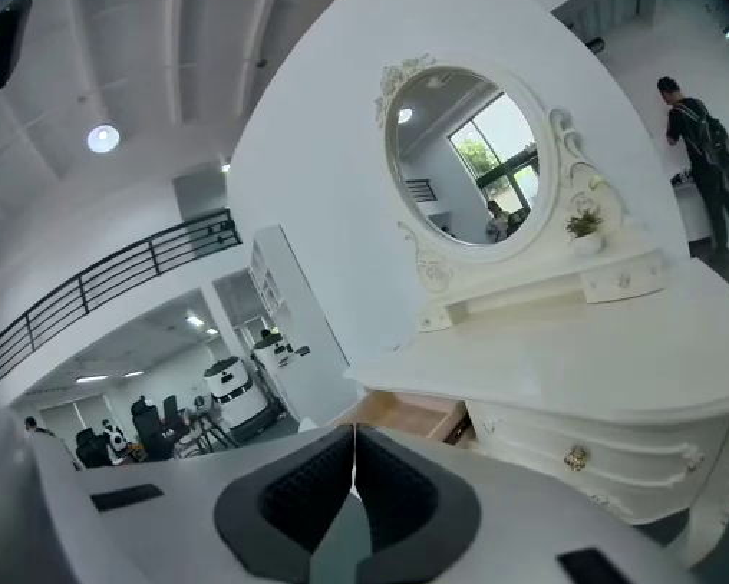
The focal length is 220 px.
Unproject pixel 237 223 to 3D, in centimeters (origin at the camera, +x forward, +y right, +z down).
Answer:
(343.6, -221.0, -125.1)

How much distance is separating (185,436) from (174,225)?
3759mm

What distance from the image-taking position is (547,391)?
0.220m

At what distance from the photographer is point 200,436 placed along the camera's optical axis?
2.192 meters

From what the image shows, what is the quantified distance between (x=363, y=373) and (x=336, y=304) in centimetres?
96.3

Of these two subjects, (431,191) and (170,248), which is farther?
(170,248)

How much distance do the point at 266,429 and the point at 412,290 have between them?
274.0 centimetres

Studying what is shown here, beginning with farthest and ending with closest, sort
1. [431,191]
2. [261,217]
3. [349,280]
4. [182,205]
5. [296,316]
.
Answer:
[182,205] → [261,217] → [296,316] → [349,280] → [431,191]

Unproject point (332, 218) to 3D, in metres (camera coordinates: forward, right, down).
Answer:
(1.192, -0.179, -0.413)

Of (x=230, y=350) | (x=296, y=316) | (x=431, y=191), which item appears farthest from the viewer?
(x=230, y=350)

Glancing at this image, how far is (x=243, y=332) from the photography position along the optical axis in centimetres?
326.5

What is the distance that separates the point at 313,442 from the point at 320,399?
179.5 centimetres

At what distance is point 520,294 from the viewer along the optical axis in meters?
0.555

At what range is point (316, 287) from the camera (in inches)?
68.92

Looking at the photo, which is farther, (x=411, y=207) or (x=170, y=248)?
(x=170, y=248)

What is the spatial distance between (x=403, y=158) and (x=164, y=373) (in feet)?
15.189

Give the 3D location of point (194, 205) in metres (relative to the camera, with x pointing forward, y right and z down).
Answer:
(3.665, -3.460, -1.859)

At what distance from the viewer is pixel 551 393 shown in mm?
211

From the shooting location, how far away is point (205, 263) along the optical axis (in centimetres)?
320.4

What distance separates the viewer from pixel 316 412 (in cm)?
159.6

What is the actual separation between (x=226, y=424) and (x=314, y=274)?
236.9cm

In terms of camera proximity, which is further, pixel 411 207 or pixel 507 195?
pixel 411 207

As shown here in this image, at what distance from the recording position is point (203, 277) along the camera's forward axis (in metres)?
3.119
